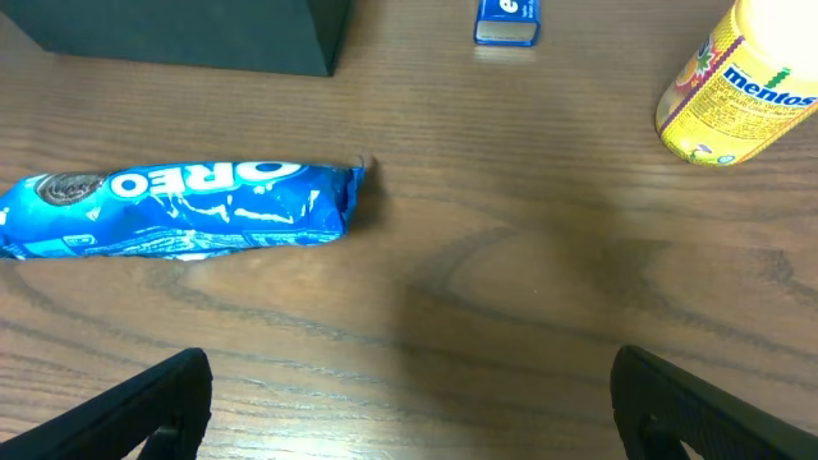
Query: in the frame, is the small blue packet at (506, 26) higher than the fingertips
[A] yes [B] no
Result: A
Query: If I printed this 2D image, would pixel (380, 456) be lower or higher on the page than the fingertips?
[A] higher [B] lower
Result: B
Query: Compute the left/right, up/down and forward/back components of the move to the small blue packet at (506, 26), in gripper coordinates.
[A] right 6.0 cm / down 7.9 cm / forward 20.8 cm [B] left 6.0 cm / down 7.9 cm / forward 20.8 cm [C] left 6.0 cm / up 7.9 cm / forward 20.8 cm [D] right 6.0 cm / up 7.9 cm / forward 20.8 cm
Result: D
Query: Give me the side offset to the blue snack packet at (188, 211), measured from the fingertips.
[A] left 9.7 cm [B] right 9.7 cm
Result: A
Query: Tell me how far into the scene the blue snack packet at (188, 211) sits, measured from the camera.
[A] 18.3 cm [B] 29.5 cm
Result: A
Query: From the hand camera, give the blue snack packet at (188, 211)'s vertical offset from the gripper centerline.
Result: Up 0.2 cm
